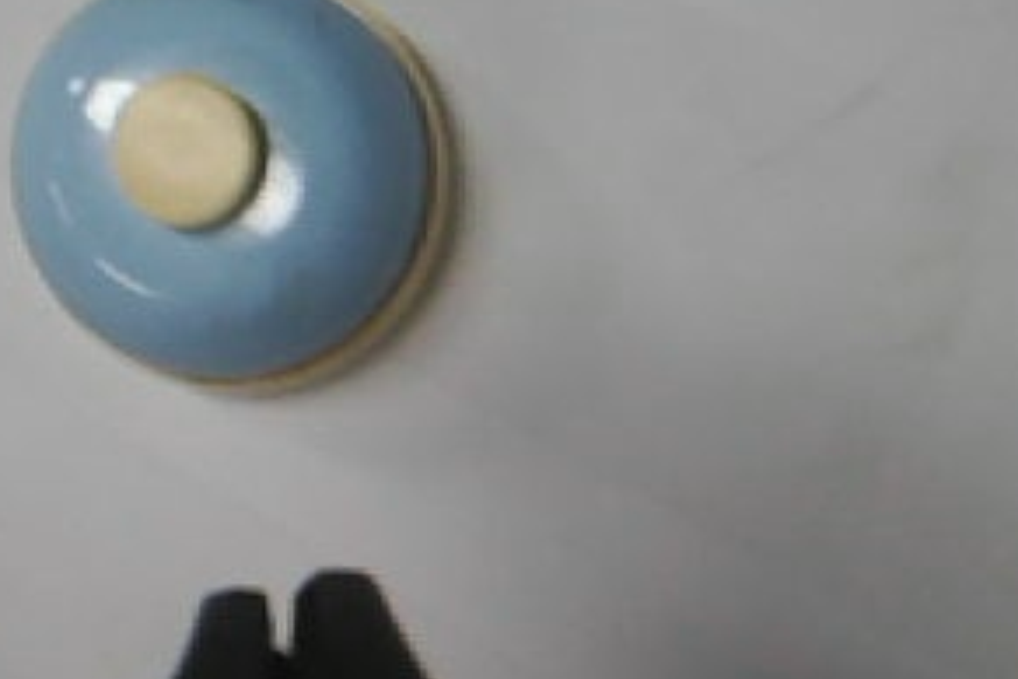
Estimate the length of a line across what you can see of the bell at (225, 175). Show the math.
Real size ~ 6.5 cm
Edges: (12, 175), (449, 175)
Apparent size = 449 - 12 = 437 px
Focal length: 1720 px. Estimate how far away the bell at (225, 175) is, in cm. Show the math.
Distance from the camera = focal length * real size / apparent size = 1720 * 6.5 / 437 = 25.6 cm
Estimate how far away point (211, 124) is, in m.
0.23
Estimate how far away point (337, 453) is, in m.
0.27
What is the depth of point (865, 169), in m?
0.26
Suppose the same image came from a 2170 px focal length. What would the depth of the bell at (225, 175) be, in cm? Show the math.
Distance from the camera = focal length * real size / apparent size = 2170 * 6.5 / 437 = 32.3 cm
